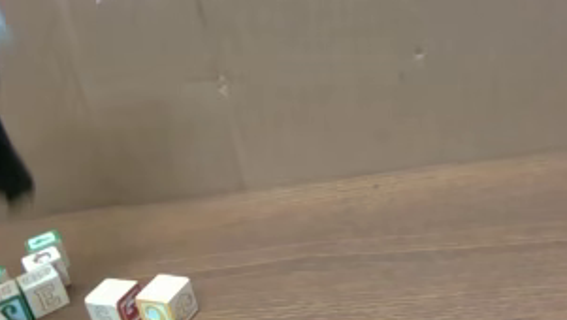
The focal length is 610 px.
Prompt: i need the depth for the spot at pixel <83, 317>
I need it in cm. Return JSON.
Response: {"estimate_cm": 48.0}

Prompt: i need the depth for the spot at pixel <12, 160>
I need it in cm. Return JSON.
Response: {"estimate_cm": 41.5}

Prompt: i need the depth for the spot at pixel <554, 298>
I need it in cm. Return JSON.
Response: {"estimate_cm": 38.9}

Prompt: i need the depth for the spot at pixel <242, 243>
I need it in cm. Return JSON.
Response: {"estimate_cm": 54.2}

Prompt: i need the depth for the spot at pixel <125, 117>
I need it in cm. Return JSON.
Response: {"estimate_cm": 64.4}

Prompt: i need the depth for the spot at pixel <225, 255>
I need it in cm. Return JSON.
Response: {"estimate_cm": 52.9}

